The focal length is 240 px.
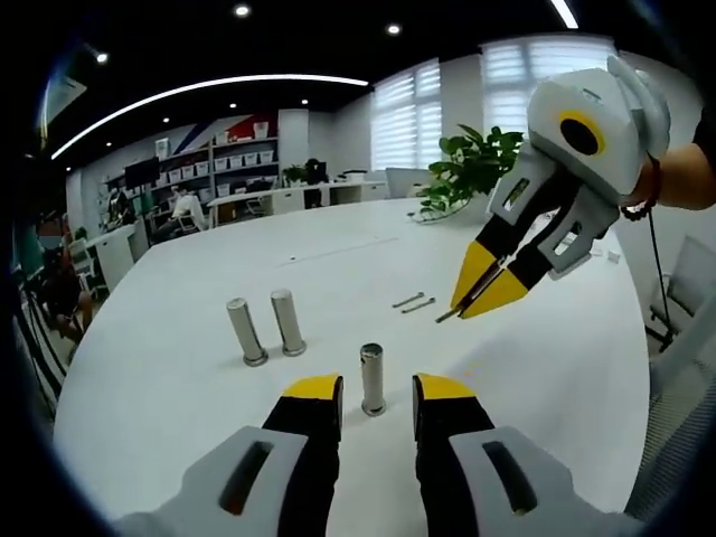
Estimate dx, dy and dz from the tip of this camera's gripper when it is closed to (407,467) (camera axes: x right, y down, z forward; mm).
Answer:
(19, 66, -2)

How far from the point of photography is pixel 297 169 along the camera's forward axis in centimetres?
312.0

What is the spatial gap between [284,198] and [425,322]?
2821 millimetres

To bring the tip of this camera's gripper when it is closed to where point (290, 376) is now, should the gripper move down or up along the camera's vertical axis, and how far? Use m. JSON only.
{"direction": "down", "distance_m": 0.033}

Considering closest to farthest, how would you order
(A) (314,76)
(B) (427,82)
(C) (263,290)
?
1. (C) (263,290)
2. (B) (427,82)
3. (A) (314,76)

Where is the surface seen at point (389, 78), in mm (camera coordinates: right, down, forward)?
(316, -3502, 3227)

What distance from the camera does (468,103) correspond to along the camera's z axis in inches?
85.99

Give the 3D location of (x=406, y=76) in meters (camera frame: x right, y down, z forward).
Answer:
(0.567, -3.245, 2.907)

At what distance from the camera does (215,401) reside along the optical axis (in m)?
0.15

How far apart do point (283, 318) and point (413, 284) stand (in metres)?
0.21

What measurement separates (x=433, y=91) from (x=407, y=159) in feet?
4.02

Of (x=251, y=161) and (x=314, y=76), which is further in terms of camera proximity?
(x=251, y=161)

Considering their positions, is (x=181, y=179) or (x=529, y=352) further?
(x=181, y=179)

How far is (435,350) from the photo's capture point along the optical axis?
21.8 cm

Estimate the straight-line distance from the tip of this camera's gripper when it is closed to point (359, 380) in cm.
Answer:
8.0

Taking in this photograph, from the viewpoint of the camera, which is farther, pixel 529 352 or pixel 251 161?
pixel 251 161

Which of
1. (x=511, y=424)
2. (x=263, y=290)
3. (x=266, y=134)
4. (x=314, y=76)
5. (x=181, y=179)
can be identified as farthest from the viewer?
(x=266, y=134)

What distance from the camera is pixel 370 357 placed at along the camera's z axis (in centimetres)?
13.2

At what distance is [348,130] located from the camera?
470.3 cm

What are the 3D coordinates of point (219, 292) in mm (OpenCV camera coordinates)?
(-246, 32, 326)

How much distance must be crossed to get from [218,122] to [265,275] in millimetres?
5580

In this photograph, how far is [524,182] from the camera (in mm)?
123

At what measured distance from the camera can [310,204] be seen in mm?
3541

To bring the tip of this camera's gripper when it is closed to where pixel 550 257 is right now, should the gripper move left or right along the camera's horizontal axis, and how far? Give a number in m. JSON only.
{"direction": "right", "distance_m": 0.100}

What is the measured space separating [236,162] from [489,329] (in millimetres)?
5324

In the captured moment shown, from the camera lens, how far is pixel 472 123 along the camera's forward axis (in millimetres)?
2244

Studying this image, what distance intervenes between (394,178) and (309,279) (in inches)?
58.79
